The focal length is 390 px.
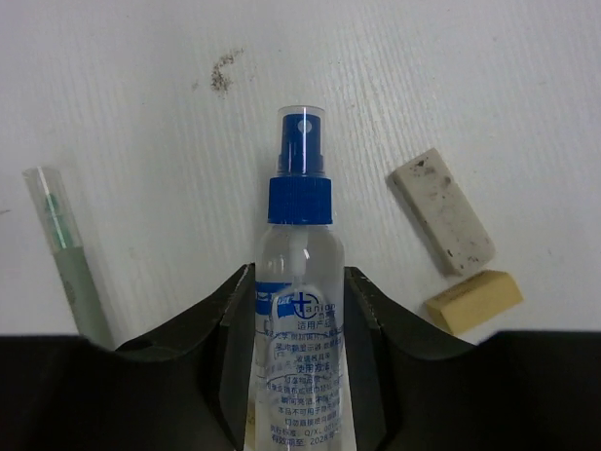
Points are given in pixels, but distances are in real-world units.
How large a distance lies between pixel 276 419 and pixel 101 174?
12.8 cm

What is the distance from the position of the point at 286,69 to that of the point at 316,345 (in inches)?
4.79

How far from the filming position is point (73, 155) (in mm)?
172

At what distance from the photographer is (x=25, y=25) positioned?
0.573 feet

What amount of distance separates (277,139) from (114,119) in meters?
0.075

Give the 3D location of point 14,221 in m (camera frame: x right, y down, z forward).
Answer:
(-0.129, -0.002, 0.171)

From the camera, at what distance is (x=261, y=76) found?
6.89 inches

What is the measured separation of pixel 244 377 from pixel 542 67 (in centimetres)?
18.7

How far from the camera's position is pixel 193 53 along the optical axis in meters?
0.175

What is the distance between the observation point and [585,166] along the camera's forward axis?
17.6 centimetres

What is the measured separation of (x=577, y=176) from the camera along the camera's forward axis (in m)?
0.175

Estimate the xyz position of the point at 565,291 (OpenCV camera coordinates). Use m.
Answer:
(0.120, 0.030, 0.173)

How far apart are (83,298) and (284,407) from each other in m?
0.101

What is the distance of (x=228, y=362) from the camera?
8.9cm

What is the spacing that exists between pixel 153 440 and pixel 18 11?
0.209 metres

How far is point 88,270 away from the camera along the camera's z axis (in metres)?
0.169

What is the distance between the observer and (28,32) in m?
0.174

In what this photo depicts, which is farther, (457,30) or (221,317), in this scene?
(457,30)

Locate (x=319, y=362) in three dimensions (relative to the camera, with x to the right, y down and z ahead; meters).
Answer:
(0.006, 0.045, 0.127)

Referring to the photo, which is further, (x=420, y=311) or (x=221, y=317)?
(x=420, y=311)

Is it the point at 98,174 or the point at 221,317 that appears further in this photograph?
the point at 98,174
